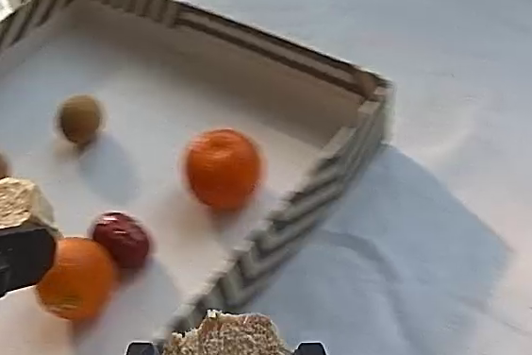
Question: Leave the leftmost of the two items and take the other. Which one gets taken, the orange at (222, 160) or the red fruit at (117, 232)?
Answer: The orange

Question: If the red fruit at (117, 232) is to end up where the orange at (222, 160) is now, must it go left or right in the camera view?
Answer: Right

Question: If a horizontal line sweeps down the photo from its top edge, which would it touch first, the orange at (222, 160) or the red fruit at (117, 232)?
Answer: The orange

